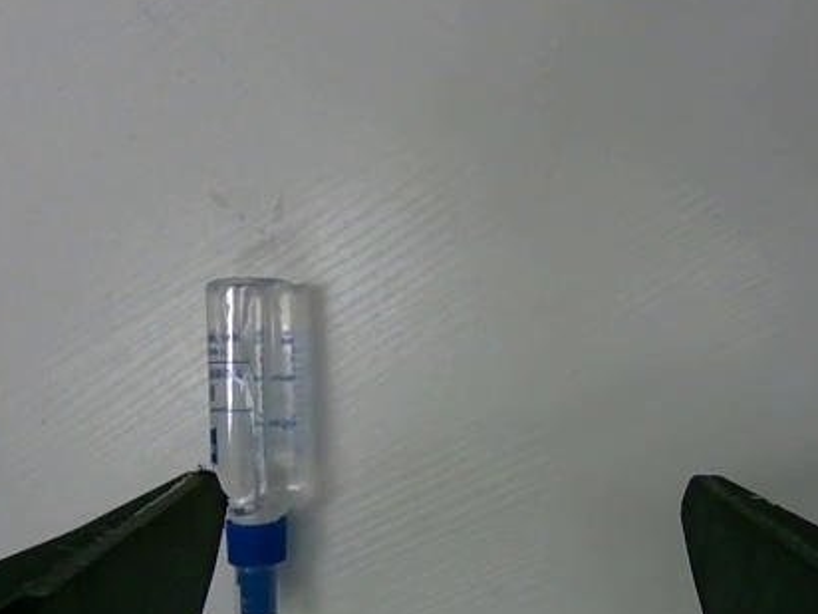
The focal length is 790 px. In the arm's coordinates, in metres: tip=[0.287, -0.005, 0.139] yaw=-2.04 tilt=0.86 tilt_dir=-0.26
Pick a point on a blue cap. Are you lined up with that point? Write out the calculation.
Blue cap: pixel (253, 545)
Where the gripper would land if lowered straight down: (545, 432)
Offset right in the picture ≈ -0.105 m
Offset up in the picture ≈ -0.041 m
Picture right, in the arm's axes = (cos(yaw), sin(yaw)) = (cos(-2.04), sin(-2.04)) = (-0.452, -0.892)
Picture up, in the arm's axes = (-sin(yaw), cos(yaw)) = (0.892, -0.452)
Move = offset right * picture right + offset up * picture up = -0.105 * (-0.452, -0.892) + (-0.041) * (0.892, -0.452) = (0.011, 0.112) m
Goal = tip + move = (0.287, -0.005) + (0.011, 0.112) = (0.298, 0.107) m
Distance to move = sqrt(0.011^2 + 0.112^2) = 0.113 m
Lined up (within 0.02 m)? 0.113 >= 0.02, so no
